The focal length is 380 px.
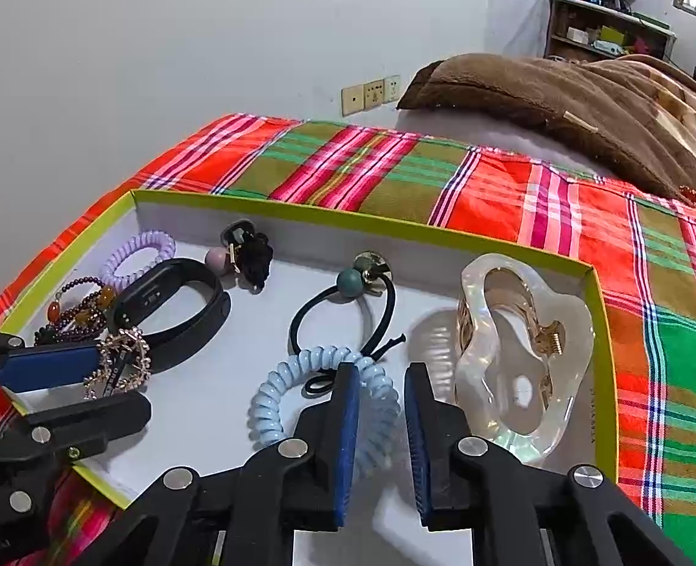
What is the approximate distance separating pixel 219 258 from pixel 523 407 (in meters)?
0.160

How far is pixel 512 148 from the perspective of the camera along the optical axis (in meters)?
0.328

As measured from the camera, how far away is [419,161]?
26.2 centimetres

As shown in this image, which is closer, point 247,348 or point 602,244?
point 247,348

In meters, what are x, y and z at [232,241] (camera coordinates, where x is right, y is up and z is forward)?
(-0.062, 0.022, 0.193)

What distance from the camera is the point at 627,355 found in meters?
0.142

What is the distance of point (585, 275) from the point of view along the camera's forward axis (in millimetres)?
142

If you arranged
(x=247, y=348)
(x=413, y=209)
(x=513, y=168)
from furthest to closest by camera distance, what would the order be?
(x=513, y=168) > (x=413, y=209) > (x=247, y=348)

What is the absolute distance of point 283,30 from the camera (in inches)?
30.66

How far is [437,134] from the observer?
0.381 m

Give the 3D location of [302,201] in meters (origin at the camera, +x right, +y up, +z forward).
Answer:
(-0.030, 0.052, 0.238)

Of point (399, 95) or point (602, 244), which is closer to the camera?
point (602, 244)

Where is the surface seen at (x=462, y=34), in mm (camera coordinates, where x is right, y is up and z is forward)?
(429, 976, 1188)

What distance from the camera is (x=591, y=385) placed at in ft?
0.379

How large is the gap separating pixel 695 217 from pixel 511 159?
0.589 ft

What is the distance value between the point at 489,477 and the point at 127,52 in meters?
0.872

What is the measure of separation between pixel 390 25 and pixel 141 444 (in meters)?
1.226

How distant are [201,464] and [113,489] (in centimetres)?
3.9

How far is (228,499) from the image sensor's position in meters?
0.066

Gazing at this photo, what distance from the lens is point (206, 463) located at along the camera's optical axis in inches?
4.95

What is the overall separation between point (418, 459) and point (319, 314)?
0.331ft

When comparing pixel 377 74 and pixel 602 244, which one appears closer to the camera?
pixel 602 244

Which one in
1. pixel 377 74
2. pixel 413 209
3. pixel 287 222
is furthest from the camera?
pixel 377 74
